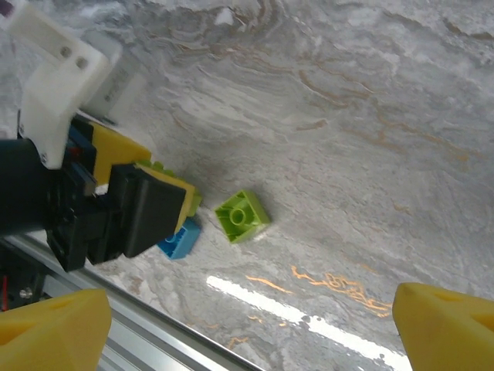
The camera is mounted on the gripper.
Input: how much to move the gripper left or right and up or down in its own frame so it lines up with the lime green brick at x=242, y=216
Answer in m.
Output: Left by 0.005 meters / down by 0.055 meters
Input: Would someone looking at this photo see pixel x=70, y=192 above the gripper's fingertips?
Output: Yes
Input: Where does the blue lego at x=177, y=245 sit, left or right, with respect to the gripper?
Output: Left
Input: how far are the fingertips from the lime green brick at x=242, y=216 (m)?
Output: 0.152 meters
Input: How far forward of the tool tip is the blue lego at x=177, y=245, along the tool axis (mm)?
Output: 143 millimeters
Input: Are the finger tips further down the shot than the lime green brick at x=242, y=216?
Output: Yes
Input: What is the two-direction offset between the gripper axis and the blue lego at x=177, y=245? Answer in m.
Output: Left by 0.061 meters / down by 0.084 meters
